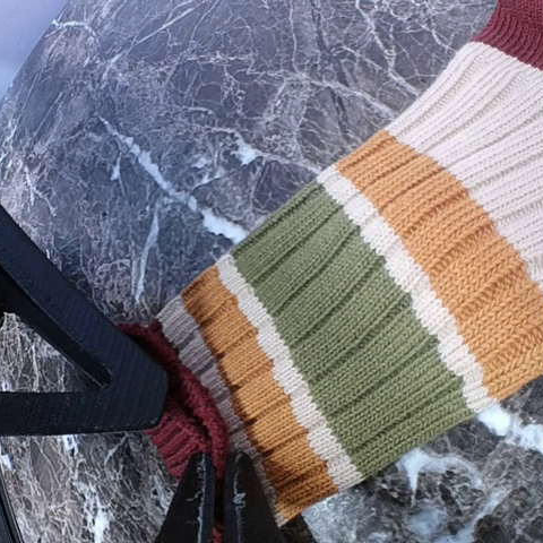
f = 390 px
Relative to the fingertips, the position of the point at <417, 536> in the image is lower.
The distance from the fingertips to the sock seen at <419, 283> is 68 mm.
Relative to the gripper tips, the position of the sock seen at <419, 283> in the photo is higher.
